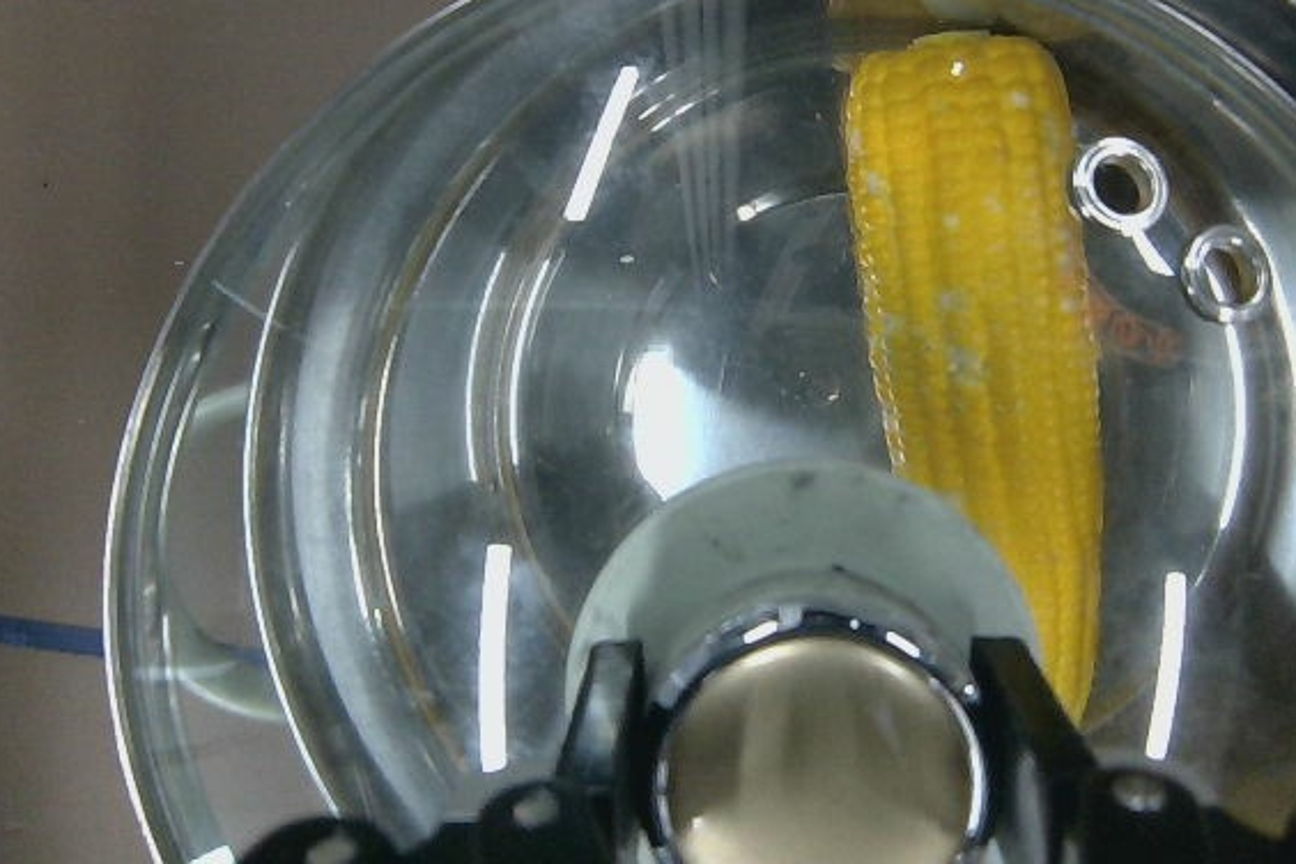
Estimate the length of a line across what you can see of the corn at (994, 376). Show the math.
Actual size ≈ 4.7 cm
Endpoints: (877, 389), (1094, 365)
Apparent size = √((1094 − 877)² + (389 − 365)²) = 218 px
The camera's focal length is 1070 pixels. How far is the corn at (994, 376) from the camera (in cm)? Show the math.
Depth = focal length × actual size / apparent size = 1070 × 4.7 / 218 = 23.1 cm
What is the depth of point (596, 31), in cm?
19.6
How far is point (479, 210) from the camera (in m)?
0.22
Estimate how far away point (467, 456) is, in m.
0.25
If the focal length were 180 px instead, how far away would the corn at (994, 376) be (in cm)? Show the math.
Depth = focal length × actual size / apparent size = 180 × 4.7 / 218 = 3.9 cm
